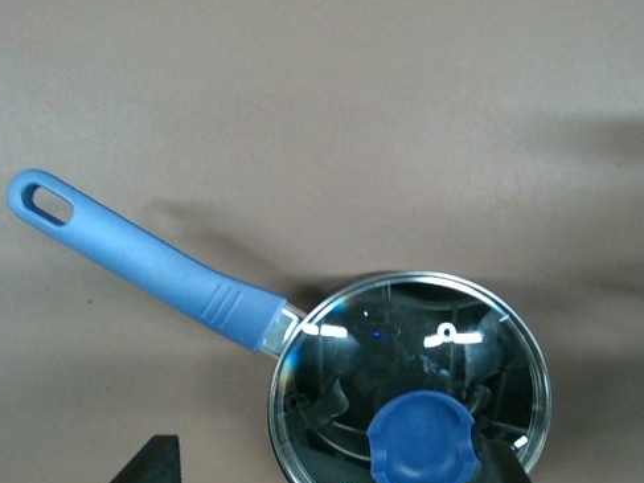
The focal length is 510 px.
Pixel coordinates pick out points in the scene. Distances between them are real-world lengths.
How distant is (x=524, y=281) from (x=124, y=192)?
12.03 inches

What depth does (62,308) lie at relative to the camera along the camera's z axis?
390 mm

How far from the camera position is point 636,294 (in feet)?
1.26

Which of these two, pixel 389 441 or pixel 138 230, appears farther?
pixel 138 230

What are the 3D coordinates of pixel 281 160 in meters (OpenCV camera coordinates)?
(-0.029, -0.058, 0.383)

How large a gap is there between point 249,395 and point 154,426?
0.08m

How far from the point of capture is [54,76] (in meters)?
0.38

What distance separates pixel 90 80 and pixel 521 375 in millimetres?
353

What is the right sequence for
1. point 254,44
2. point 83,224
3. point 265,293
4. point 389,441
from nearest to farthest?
1. point 389,441
2. point 83,224
3. point 265,293
4. point 254,44

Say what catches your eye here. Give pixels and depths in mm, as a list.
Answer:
- blue knob (423, 447): 260 mm

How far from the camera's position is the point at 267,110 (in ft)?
1.25

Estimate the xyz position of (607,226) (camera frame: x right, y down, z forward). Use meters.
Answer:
(0.222, -0.012, 0.382)

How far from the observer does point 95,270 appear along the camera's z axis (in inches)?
15.30

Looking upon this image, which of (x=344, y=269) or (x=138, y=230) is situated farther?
(x=344, y=269)

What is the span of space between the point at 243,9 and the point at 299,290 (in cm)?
20.4

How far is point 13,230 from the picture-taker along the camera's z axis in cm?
38.8

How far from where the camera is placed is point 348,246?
1.263 feet

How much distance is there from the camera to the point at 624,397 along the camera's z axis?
387 mm
